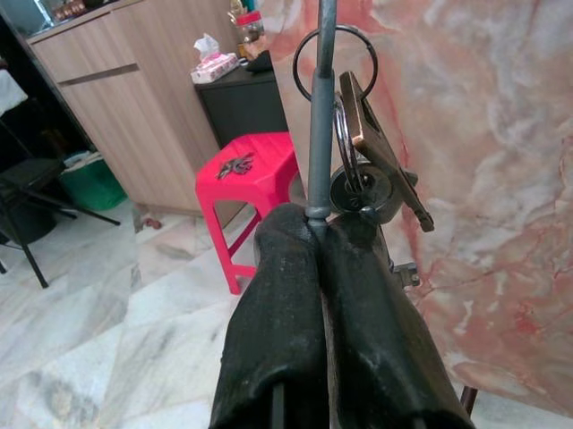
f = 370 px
Q: Of the spot at column 74, row 349 and the spot at column 511, row 212, which is a longer way from the camera? Reply in plain English.
A: Looks like the spot at column 74, row 349.
Q: More than 32 inches between the camera and the spot at column 225, row 45? (Y/N)
A: Y
Q: Next: the spot at column 178, row 381 or the spot at column 340, row 129, which is closer to the camera? Reply in plain English.
A: The spot at column 340, row 129 is closer.
Q: Find the distance between the spot at column 177, row 340 and the camera. Reply in plain English.
A: About 45 inches from the camera.
Q: Can you estimate how far the spot at column 178, row 381 is from the spot at column 340, row 129? Reply in plain English.
A: ~44 inches
Q: What's the range from the camera to the spot at column 542, row 301? Reply in plain English.
A: I'd estimate 17 inches.
Q: distance from the spot at column 177, row 340 to the spot at column 225, row 45? Reply in plain English.
A: Around 44 inches, point to point.
